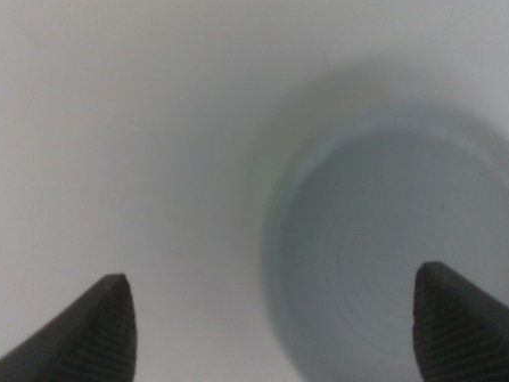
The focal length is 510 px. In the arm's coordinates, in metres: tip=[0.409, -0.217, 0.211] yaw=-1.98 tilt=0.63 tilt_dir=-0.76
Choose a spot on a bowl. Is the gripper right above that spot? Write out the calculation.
Bowl: pixel (416, 222)
Where the gripper would land: (199, 297)
Offset right in the picture: about 0.136 m
Offset up in the picture: about 0.039 m
Picture right, in the arm's axes = (cos(yaw), sin(yaw)) = (cos(-1.98), sin(-1.98)) = (-0.398, -0.917)
Picture up, in the arm's axes = (-sin(yaw), cos(yaw)) = (0.917, -0.398)
Move = offset right * picture right + offset up * picture up = 0.136 * (-0.398, -0.917) + 0.039 * (0.917, -0.398) = (-0.018, -0.140) m
Target = tip + move = (0.409, -0.217) + (-0.018, -0.140) = (0.391, -0.357) m
Length of the move = sqrt((-0.018)^2 + (-0.140)^2) = 0.141 m
Lined up (within 0.02 m)? 0.141 >= 0.02, so no
